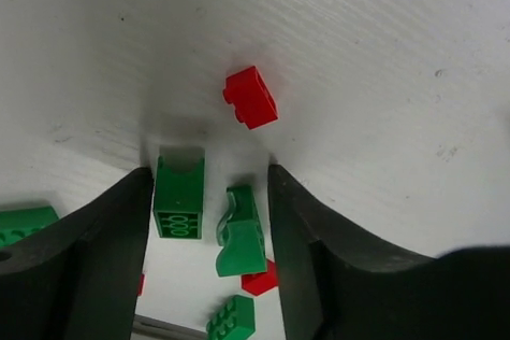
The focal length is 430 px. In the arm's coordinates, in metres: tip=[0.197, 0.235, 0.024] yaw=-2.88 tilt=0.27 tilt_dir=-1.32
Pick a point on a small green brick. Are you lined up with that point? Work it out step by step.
Small green brick: pixel (177, 200)
Spot straight below the gripper: (209, 175)
Offset right in the picture ≈ -0.010 m
Offset up in the picture ≈ 0.000 m
Picture right, in the arm's axes = (cos(yaw), sin(yaw)) = (cos(-2.88), sin(-2.88)) = (-0.966, -0.259)
Picture up, in the arm's axes = (-sin(yaw), cos(yaw)) = (0.259, -0.966)
Move = offset right × picture right + offset up × picture up = -0.010 × (-0.966, -0.259) + 0.000 × (0.259, -0.966) = (0.010, 0.003) m
Target = tip + move = (0.197, 0.235) + (0.010, 0.003) = (0.207, 0.238) m
Length of the move = √(0.010² + 0.003²) = 0.010 m
Lined up (within 0.02 m)? 0.010 < 0.02, so yes
